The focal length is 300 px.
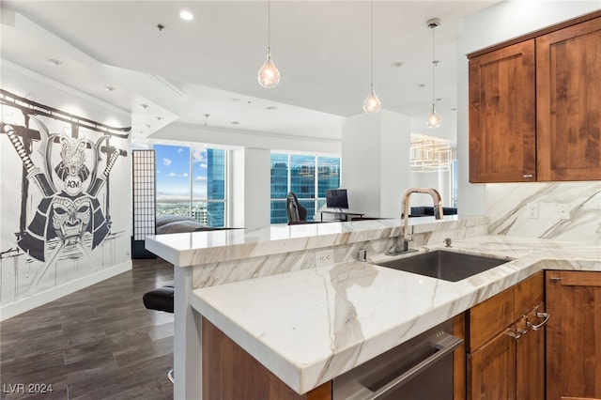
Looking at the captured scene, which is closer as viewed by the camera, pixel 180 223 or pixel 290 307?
pixel 290 307

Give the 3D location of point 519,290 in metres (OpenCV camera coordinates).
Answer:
(1.02, 0.42, 1.41)

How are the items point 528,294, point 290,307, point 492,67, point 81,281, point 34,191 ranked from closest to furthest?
point 290,307
point 528,294
point 492,67
point 34,191
point 81,281

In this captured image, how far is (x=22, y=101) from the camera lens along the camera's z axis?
3342mm

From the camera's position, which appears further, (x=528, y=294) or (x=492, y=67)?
(x=492, y=67)

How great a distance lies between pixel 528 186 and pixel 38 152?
4.97m

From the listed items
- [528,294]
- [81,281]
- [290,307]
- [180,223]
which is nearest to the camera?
[290,307]

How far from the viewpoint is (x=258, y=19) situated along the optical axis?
2.68 m

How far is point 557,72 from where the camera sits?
1918 mm

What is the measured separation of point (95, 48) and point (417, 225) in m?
3.58

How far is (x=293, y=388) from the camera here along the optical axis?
0.64 metres

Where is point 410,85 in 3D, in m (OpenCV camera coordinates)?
(1.61, -1.66, 4.42)

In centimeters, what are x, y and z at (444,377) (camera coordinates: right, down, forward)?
(49, 61, 104)

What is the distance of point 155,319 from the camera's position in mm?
3102

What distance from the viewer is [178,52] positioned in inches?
129

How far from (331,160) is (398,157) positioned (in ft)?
17.5

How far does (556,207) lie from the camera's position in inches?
86.9

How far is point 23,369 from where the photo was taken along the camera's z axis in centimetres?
223

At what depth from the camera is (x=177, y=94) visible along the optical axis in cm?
498

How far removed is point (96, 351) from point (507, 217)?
11.5ft

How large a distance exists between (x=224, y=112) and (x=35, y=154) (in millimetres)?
3474

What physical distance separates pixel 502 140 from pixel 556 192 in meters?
0.56

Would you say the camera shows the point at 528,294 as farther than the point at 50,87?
No
